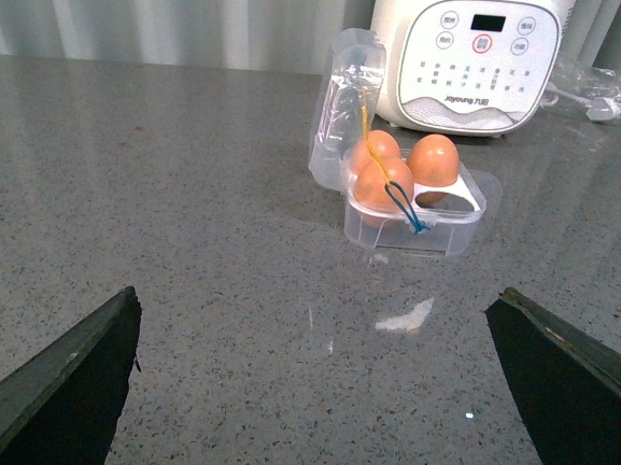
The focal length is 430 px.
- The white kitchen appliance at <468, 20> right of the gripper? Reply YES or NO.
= YES
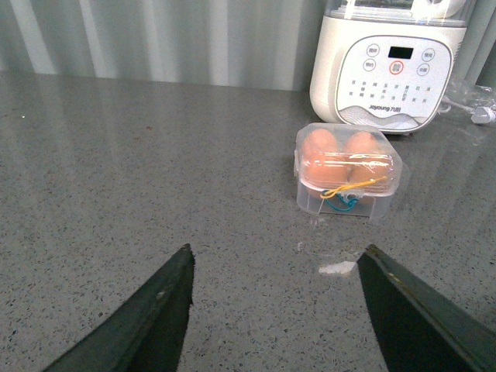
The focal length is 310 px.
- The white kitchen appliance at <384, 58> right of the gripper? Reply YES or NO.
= YES
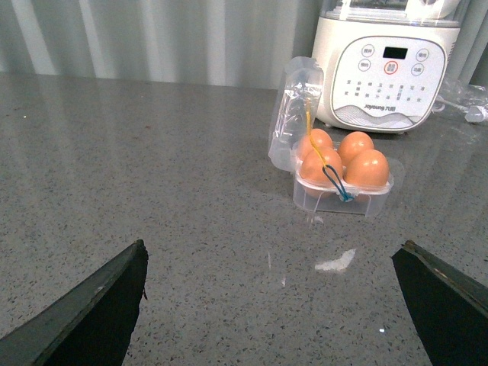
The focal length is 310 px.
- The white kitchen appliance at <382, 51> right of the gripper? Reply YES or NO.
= YES
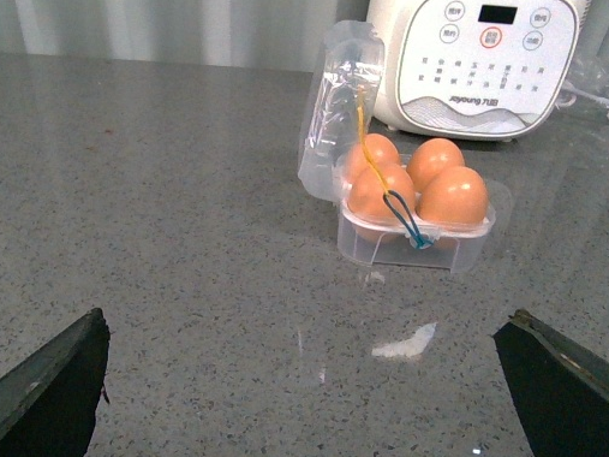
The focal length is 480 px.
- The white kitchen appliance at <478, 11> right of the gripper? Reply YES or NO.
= YES
